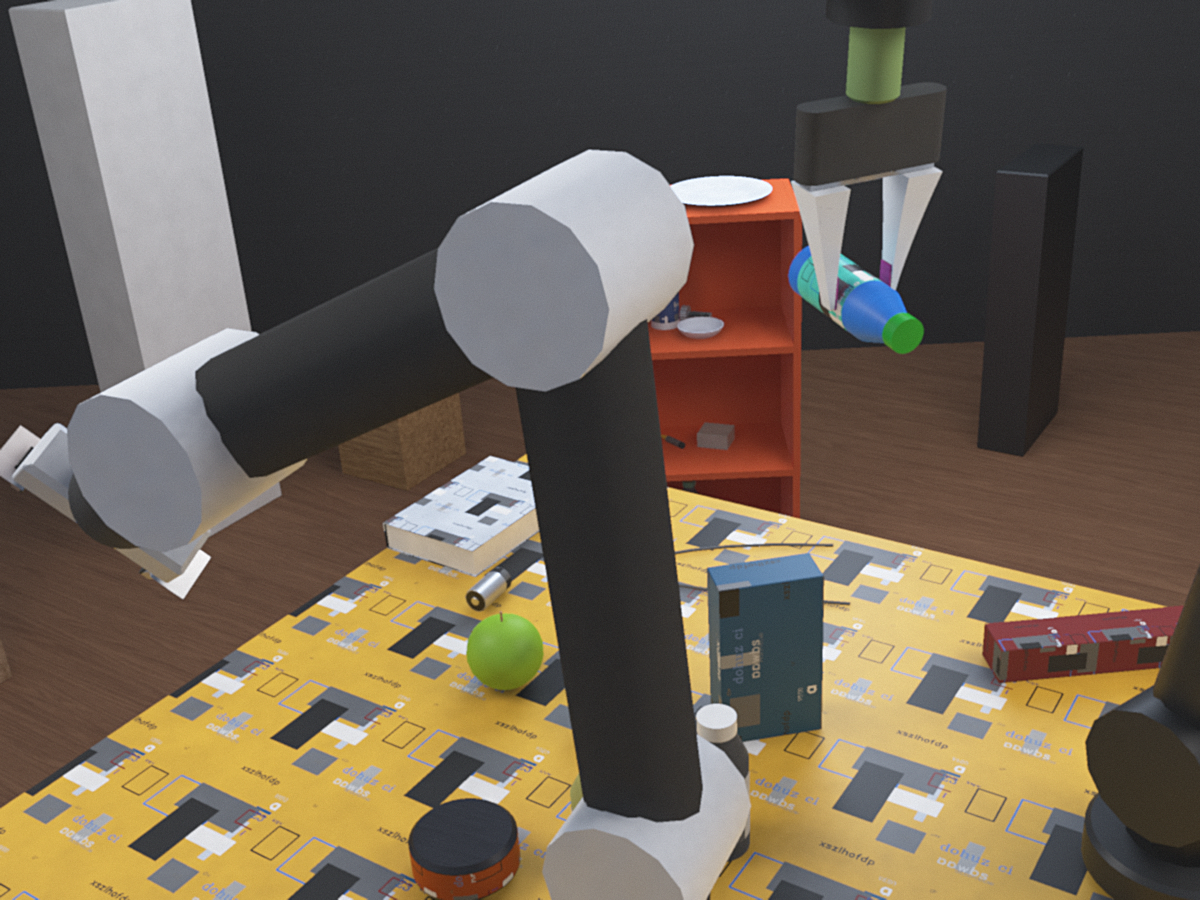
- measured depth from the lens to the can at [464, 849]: 1.011 m.
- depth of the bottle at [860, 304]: 1.071 m.
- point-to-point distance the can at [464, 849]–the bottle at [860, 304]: 0.528 m.
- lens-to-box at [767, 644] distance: 1.121 m.
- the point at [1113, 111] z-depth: 4.008 m.
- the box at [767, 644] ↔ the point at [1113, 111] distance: 3.422 m.
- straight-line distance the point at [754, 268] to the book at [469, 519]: 1.647 m.
